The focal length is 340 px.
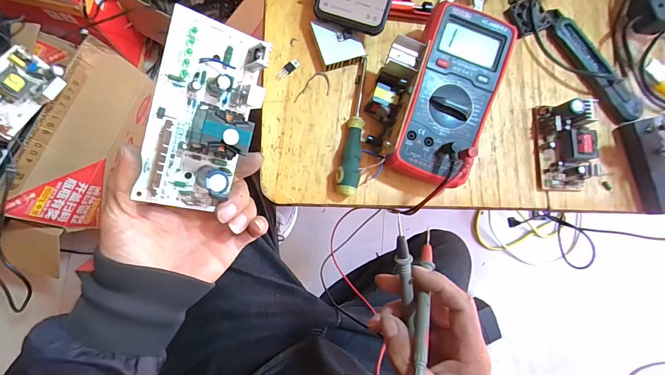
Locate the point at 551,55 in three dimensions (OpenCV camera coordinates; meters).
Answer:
(0.261, -0.158, 0.416)

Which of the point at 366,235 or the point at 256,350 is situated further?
the point at 366,235

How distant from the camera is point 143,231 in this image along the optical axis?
0.840 ft

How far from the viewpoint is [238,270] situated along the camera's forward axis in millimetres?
412

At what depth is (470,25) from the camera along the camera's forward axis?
1.155ft

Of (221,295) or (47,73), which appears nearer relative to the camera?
(221,295)

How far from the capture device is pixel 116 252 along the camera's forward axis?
0.244m

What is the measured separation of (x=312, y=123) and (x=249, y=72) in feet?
0.354

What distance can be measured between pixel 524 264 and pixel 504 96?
74.4 cm

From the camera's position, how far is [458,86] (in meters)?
0.348

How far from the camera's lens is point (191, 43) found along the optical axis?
0.803 feet

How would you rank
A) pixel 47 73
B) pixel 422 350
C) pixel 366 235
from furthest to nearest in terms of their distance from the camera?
pixel 366 235 > pixel 47 73 > pixel 422 350

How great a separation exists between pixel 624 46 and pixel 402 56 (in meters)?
0.286

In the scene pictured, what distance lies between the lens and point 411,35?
397 mm

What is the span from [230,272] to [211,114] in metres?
0.242

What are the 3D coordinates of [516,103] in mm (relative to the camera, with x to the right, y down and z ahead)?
(215, -99, 406)

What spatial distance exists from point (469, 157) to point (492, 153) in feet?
0.280

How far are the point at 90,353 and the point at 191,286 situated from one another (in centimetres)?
8.1

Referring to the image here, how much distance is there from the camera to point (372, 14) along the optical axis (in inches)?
13.94

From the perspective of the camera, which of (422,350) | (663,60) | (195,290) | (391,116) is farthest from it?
(663,60)

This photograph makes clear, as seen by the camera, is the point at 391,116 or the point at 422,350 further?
the point at 391,116

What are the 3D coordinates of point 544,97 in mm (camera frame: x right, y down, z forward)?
(248, -106, 408)

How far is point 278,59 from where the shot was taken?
14.69 inches
